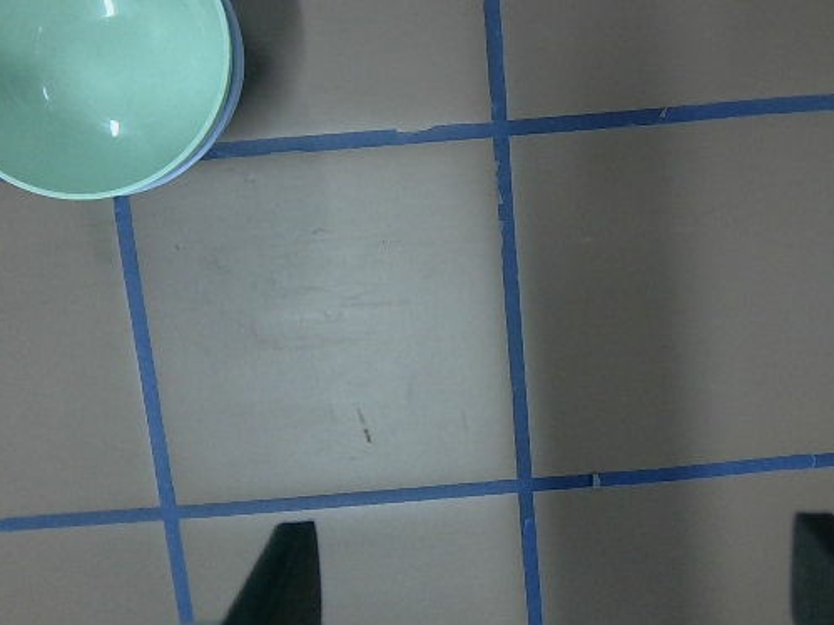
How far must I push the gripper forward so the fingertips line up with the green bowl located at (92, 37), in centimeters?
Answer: Approximately 30.6 cm
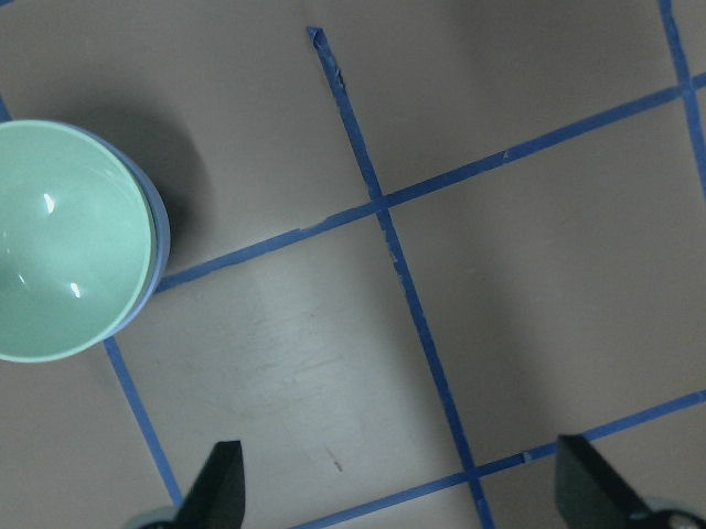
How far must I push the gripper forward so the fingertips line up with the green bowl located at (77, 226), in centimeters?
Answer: Approximately 22.7 cm
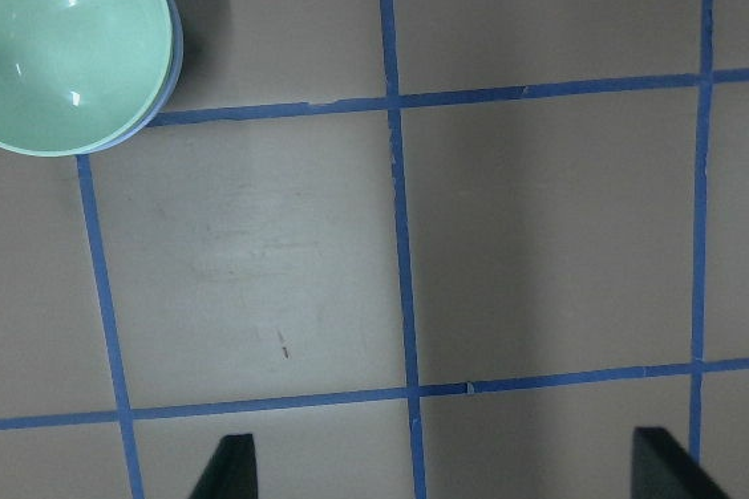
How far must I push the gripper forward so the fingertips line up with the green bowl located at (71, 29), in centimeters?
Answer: Approximately 29.3 cm
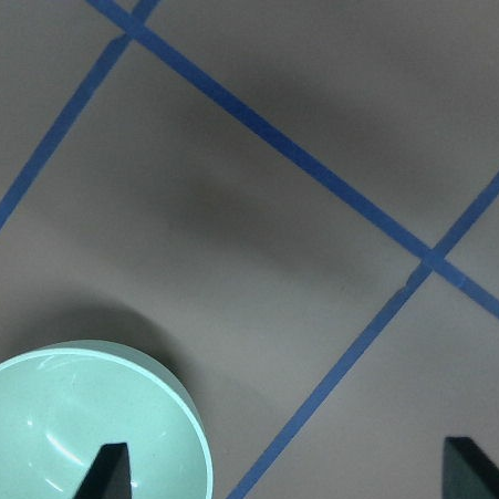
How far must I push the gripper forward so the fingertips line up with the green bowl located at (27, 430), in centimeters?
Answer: Approximately 15.8 cm
